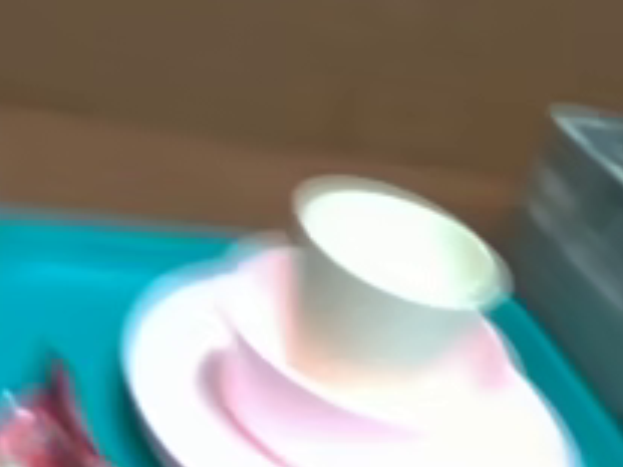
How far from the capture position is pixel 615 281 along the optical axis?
483mm

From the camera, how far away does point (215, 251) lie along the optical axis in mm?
481

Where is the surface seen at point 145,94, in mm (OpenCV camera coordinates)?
(-104, -85, 622)

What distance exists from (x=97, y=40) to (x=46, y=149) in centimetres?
8.3

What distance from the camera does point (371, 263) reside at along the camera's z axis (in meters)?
0.345

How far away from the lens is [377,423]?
1.107 ft

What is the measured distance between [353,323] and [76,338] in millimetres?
130

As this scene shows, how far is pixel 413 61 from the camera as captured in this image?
66.8 cm

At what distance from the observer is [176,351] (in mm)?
390

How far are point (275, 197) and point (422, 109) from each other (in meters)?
0.160

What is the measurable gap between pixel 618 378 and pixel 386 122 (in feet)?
0.910

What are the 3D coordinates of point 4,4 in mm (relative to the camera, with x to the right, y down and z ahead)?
(-176, -130, 568)

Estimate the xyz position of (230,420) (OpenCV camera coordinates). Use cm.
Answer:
(-3.0, 7.0, 36.0)

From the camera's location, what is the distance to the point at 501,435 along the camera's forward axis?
406mm

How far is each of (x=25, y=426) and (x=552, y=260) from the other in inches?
11.81

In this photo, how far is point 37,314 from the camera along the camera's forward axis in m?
0.408

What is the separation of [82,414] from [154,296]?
3.73 inches

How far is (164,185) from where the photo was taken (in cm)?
55.5
